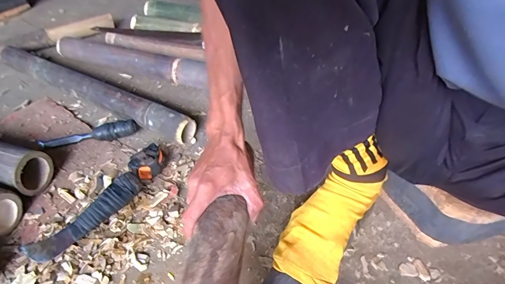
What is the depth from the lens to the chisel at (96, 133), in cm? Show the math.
Edges: (42, 147), (136, 123)
Physical size across the view: about 21.0 cm
Size in pixels = sqrt((136 - 42)^2 + (147 - 123)^2) = 97 px
Focal length: about 310 px
Depth = focal length * physical size / size in pixels = 310 * 21.0 / 97 = 67.1 cm
